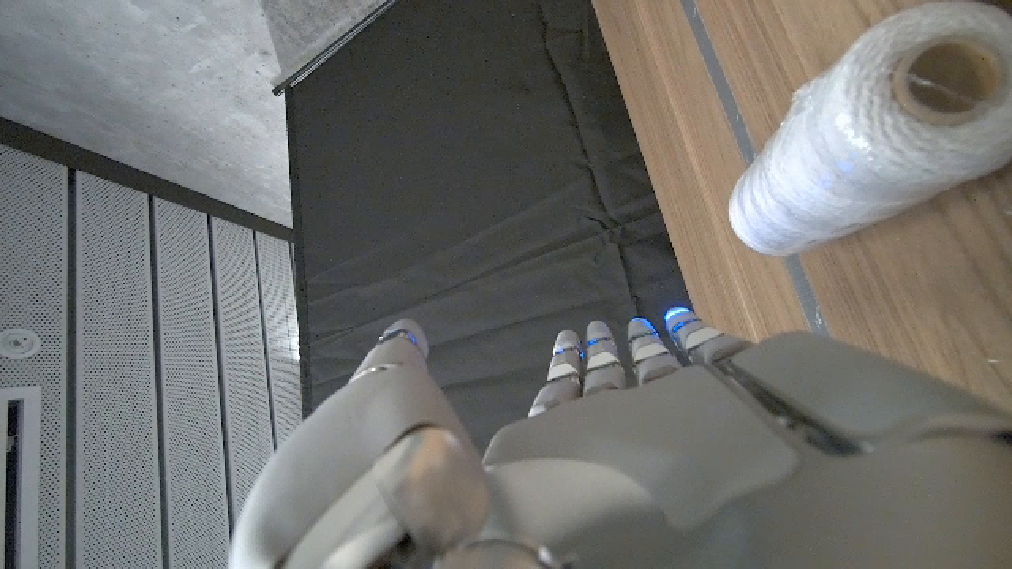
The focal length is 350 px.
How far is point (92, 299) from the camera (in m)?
1.067
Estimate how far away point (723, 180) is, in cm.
29.4
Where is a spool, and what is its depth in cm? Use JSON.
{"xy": [862, 146], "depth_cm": 10.1}
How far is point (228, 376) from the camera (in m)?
1.381
